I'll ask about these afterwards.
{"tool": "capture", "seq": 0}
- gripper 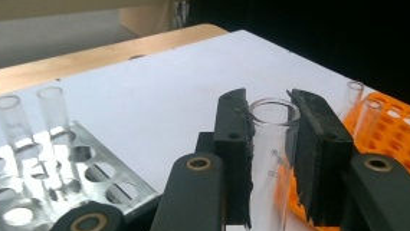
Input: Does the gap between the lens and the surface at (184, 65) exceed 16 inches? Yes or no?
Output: Yes
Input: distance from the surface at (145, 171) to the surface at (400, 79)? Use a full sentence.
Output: The estimated distance from the surface at (400, 79) to the surface at (145, 171) is 40.0 inches.
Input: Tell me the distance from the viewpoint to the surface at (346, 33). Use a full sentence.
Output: The image puts the surface at (346, 33) at a depth of 44.0 inches.
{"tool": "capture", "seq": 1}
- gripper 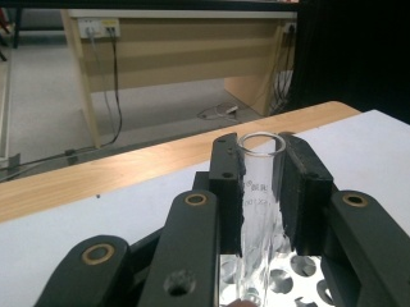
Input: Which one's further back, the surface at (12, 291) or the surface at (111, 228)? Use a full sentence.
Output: Between the surface at (12, 291) and the surface at (111, 228), the one lying at greater depth is the surface at (111, 228).
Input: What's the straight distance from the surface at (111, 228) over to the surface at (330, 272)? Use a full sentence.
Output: The surface at (111, 228) and the surface at (330, 272) are 11.0 inches apart.
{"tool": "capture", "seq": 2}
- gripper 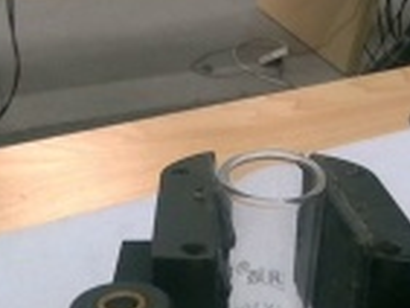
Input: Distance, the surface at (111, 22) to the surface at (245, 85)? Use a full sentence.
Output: Going straight from the surface at (111, 22) to the surface at (245, 85) covers 23.8 inches.
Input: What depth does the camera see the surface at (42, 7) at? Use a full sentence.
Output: Judging by eye, the surface at (42, 7) is 89.8 inches from the camera.
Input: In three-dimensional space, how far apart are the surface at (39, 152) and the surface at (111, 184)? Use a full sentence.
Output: The estimated distance from the surface at (111, 184) to the surface at (39, 152) is 2.3 inches.
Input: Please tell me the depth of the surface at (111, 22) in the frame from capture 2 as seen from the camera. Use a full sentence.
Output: Seen from the camera, the surface at (111, 22) in the frame from capture 2 lies at a depth of 88.0 inches.
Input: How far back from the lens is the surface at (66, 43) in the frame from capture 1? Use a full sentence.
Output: The camera sees the surface at (66, 43) in the frame from capture 1 at a depth of 139.9 inches.
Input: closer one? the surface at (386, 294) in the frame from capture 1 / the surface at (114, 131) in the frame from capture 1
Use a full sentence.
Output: In the comparison between the surface at (386, 294) in the frame from capture 1 and the surface at (114, 131) in the frame from capture 1, the closer to the camera is the surface at (386, 294) in the frame from capture 1.
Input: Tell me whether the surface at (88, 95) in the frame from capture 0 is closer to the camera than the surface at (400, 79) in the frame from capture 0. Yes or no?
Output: Yes
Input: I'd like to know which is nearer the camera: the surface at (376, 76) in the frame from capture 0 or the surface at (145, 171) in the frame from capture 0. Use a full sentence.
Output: Of the surface at (376, 76) in the frame from capture 0 and the surface at (145, 171) in the frame from capture 0, the shallower in depth is the surface at (145, 171) in the frame from capture 0.
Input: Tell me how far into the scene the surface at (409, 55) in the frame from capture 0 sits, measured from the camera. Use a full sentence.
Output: The depth of the surface at (409, 55) in the frame from capture 0 is 38.0 inches.
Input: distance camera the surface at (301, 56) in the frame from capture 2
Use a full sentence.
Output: The distance between the camera and the surface at (301, 56) in the frame from capture 2 comes out to 83.3 inches.
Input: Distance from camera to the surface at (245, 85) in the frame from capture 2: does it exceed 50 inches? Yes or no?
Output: Yes
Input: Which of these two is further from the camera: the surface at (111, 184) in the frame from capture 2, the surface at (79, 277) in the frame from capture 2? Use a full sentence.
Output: When the surface at (111, 184) in the frame from capture 2 and the surface at (79, 277) in the frame from capture 2 are compared by camera distance, the farther is the surface at (111, 184) in the frame from capture 2.
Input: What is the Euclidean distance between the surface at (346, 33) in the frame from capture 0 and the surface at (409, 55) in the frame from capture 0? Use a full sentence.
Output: Between the surface at (346, 33) in the frame from capture 0 and the surface at (409, 55) in the frame from capture 0, the distance is 9.4 inches.
